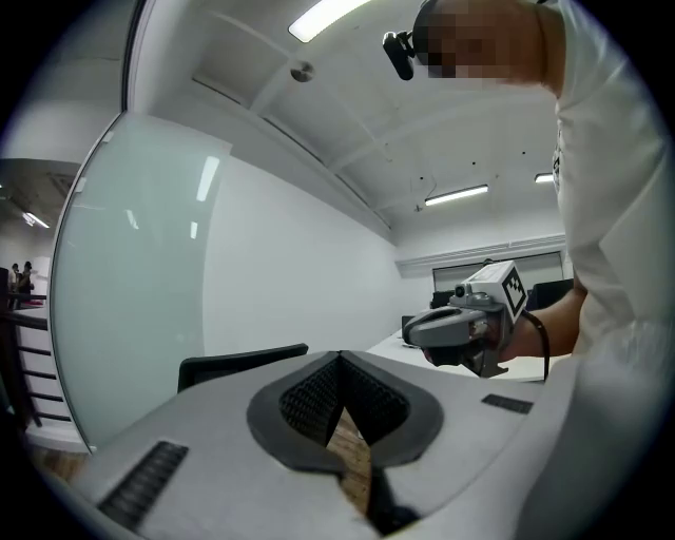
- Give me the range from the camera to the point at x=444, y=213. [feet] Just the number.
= 13.5
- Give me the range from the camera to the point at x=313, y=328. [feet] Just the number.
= 6.3
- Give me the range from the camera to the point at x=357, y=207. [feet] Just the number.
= 12.0
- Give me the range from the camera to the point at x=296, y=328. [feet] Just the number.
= 5.6
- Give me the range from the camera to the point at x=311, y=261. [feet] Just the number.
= 6.7
